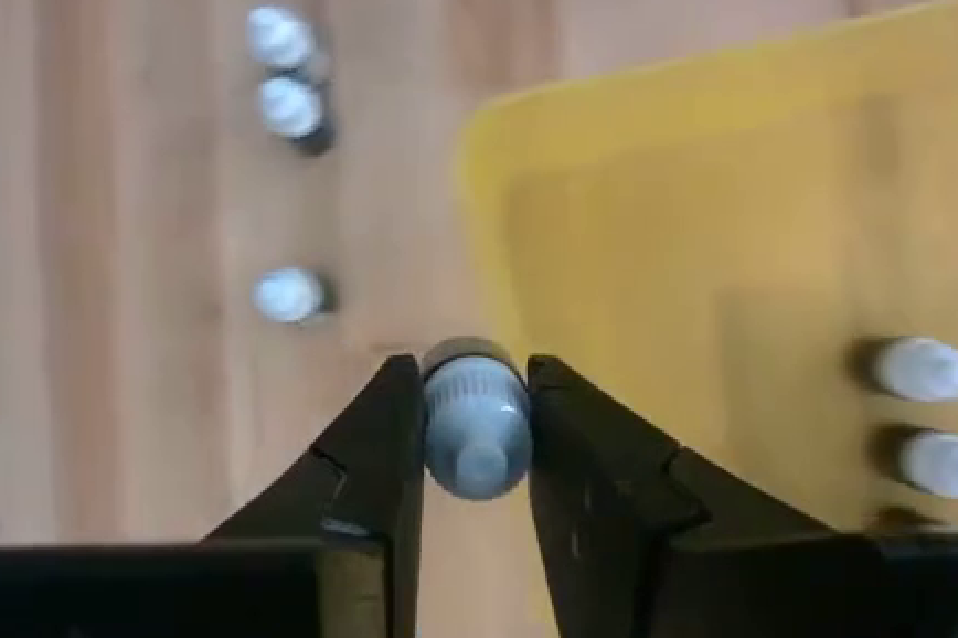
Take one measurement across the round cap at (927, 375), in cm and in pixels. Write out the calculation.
Real size ≈ 1.7 cm
Opposite edges: (927, 338), (927, 400)
Size in the image = 400 − 338 = 62 px
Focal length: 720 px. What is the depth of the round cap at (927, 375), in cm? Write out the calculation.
Depth = focal length × real size / size in the image = 720 × 1.7 / 62 = 19.7 cm
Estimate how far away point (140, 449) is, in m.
0.272
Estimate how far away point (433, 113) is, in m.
0.268
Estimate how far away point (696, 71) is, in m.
0.255
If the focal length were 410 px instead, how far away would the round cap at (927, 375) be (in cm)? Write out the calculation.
Depth = focal length × real size / size in the image = 410 × 1.7 / 62 = 11.2 cm
